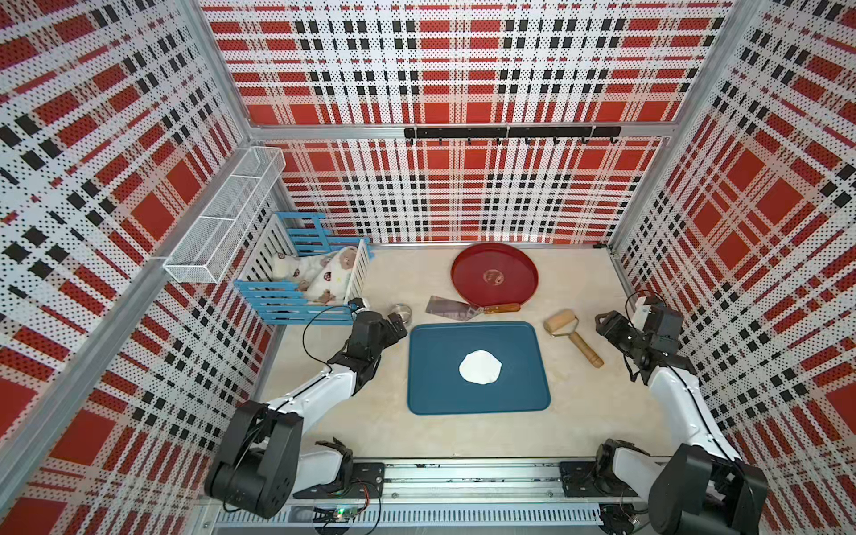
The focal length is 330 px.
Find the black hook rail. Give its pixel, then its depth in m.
(583, 133), 0.905 m
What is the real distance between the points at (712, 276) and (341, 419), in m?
1.017
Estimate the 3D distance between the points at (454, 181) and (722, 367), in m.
0.894
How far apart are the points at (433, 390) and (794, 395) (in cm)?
75.7
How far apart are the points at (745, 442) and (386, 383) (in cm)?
86.1
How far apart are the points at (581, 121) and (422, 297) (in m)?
0.704
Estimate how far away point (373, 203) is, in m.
1.155
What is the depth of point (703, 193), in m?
0.851
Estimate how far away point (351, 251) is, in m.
1.094
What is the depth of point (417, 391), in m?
0.880
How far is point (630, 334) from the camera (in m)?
0.725
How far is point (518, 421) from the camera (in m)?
0.842
